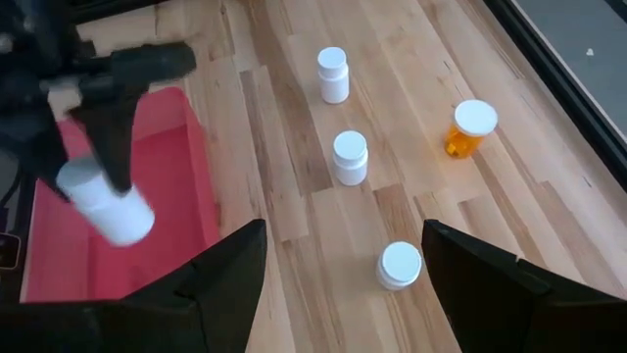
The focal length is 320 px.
A guess about which side of the white-capped bottle at pixel (x=349, y=143) the white cap at pixel (x=475, y=113) is on turned out correct. Which side was guessed, left or right?
[A] right
[B] left
Answer: A
If the image is split into two equal columns numbered 0 and 1 from the right, which holds the white cap at pixel (x=475, y=113), column 1 or column 0?
[A] column 0
[B] column 1
Answer: A
